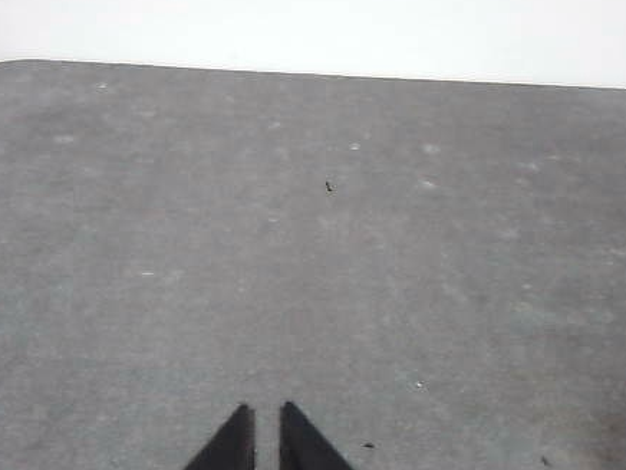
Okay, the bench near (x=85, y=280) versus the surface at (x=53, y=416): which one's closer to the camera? The surface at (x=53, y=416).
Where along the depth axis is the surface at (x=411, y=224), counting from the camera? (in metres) I'd say 0.446 metres.
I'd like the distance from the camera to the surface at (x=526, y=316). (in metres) The surface at (x=526, y=316) sits about 0.365 metres away.
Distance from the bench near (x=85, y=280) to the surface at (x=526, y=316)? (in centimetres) approx 24.5 centimetres
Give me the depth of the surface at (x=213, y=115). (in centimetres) Looks like 60.0 centimetres.
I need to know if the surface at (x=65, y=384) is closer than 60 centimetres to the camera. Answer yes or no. yes
